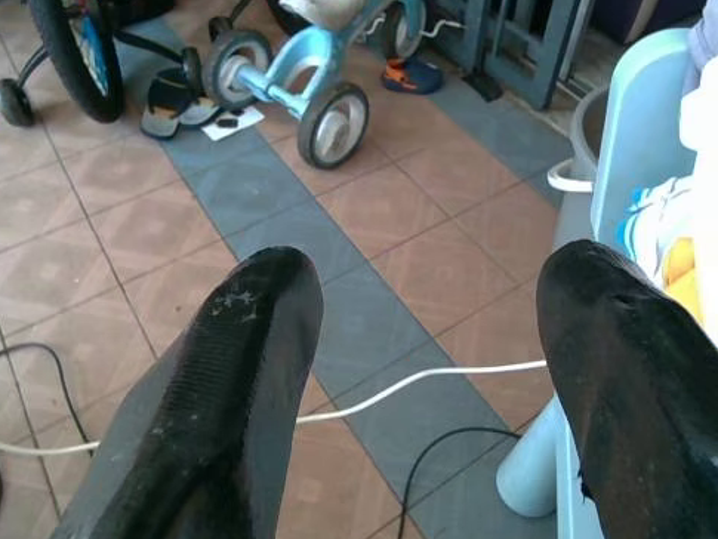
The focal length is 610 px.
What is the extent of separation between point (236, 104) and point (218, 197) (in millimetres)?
233

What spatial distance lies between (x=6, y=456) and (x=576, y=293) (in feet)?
3.29

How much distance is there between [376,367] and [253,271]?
88.0cm

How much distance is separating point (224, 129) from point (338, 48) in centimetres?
29.3

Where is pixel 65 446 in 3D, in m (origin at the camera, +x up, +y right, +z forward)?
(-0.254, -0.421, 0.898)

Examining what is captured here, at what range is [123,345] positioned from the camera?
3.236ft

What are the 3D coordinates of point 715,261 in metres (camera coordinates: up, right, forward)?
(0.004, 0.159, 0.258)

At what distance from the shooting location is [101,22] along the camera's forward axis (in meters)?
1.17

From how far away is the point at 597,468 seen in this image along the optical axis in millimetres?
80

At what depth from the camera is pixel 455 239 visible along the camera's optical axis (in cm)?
108.2

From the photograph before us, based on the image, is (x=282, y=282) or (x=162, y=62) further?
(x=162, y=62)

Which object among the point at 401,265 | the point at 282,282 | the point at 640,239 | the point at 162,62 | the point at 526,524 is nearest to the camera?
the point at 282,282

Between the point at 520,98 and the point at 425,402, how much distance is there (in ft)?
2.39

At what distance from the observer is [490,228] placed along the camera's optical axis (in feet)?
3.59

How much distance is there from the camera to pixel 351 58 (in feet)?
4.56

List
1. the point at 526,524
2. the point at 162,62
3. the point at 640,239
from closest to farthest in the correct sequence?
the point at 640,239 < the point at 526,524 < the point at 162,62

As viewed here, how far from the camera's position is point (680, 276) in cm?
28.9

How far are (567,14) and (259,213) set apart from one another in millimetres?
689

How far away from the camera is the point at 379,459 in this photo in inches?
34.26

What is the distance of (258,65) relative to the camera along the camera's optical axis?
123.8 centimetres

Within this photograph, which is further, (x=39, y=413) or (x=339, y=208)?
(x=339, y=208)

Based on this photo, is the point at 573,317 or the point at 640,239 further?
the point at 640,239

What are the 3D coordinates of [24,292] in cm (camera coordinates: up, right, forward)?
(-3.8, -56.4, 104.5)
